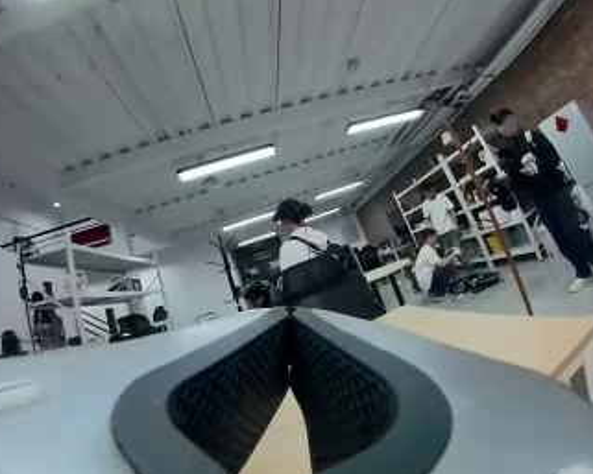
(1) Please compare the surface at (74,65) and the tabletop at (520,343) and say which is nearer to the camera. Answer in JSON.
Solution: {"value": "tabletop at (520,343)"}
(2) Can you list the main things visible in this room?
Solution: People, white shelving racks, tables, ceiling lights, a coat stand and a brown pole.
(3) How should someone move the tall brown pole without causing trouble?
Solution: Hold it upright with both hands and watch that its ends don't hit the people or shelves nearby.
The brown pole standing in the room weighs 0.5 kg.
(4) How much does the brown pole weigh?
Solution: 0.5 kg
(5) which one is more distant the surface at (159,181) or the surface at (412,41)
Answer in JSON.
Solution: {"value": "surface at (159,181)"}
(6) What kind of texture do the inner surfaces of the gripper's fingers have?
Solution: They are dark with a fine, grid-like texture of small bumps.
